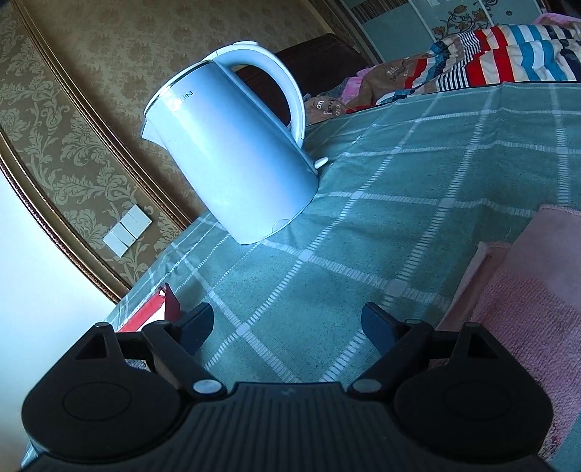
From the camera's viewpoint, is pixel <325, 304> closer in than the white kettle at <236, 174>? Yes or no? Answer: yes
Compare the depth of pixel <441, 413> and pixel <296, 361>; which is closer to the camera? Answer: pixel <441, 413>
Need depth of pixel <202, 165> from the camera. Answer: The camera is 30.8 cm from pixel <202, 165>.
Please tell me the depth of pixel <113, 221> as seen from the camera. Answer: It's 77.9 cm away.
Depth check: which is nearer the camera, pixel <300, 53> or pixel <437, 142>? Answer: Pixel <437, 142> is nearer the lens.
